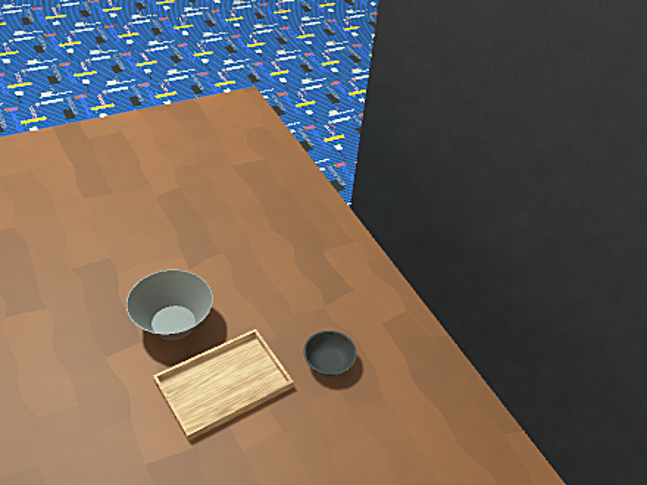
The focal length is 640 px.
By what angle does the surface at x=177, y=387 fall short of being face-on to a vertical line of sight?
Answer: 0°.
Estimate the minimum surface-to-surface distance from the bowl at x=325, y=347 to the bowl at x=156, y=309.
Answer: 0.15 metres.
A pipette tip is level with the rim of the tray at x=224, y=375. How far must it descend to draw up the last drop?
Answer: 0.01 metres.
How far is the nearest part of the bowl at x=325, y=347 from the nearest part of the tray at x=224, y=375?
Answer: 0.03 metres.
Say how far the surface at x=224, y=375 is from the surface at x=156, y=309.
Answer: 0.16 metres.
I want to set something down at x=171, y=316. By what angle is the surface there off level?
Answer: 0°.
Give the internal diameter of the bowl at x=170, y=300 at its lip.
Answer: 0.12 metres.
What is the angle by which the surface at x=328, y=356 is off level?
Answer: 2°.
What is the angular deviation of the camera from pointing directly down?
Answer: 45°.
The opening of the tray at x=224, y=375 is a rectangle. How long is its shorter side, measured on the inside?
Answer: 0.10 metres.
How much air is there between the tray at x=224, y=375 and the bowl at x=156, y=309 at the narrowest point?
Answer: 0.04 metres.
